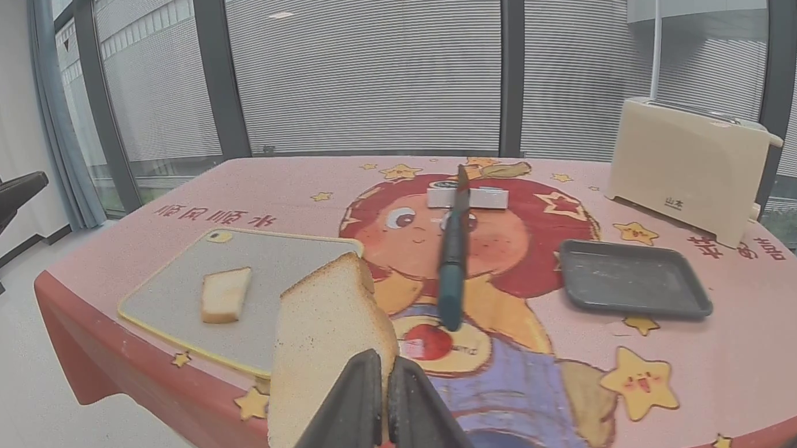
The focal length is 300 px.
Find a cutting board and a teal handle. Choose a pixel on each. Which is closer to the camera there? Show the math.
Cutting board: pixel (162, 305), depth ≈ 27.2 cm
Teal handle: pixel (451, 274), depth ≈ 22.8 cm
Depths: 22.8 < 27.2
Answer: teal handle
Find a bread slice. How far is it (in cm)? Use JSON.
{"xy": [223, 289], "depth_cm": 28.1}
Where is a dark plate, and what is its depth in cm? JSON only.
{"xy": [609, 277], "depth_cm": 25.5}
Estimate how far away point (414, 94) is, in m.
1.35
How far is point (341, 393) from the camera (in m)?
0.07
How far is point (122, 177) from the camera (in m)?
2.01
